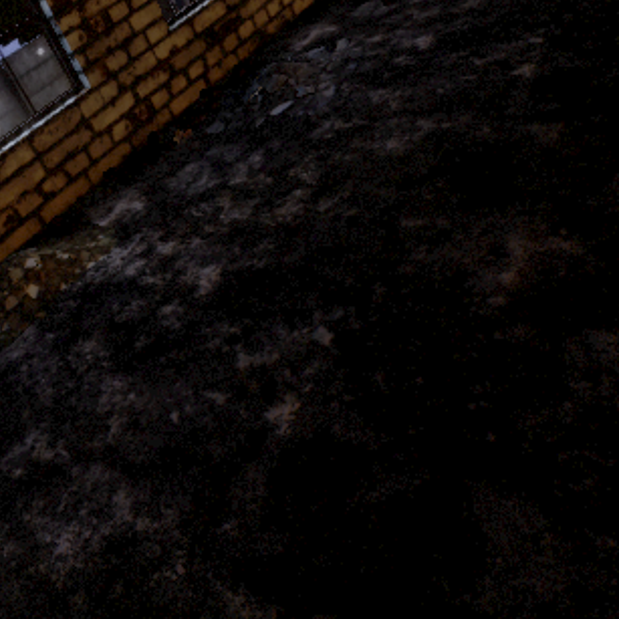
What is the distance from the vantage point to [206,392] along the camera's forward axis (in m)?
4.57

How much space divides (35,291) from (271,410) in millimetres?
3227

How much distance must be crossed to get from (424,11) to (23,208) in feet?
19.6

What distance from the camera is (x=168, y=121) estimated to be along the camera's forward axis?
8740mm

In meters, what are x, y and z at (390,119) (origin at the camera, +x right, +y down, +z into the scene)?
(0.80, -2.00, 6.74)

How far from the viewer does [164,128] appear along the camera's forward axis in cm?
870

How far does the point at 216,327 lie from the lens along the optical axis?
16.6ft

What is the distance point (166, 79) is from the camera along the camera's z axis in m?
8.57

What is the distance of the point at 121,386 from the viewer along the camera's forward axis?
4.88 meters

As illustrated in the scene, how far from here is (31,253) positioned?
254 inches

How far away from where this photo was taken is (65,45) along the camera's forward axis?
7287mm

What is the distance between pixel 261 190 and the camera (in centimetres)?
649

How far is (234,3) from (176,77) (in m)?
1.72

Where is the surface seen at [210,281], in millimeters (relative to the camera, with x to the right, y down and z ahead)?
(-888, -264, 5562)

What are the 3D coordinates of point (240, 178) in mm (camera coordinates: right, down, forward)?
(-769, -1435, 6828)
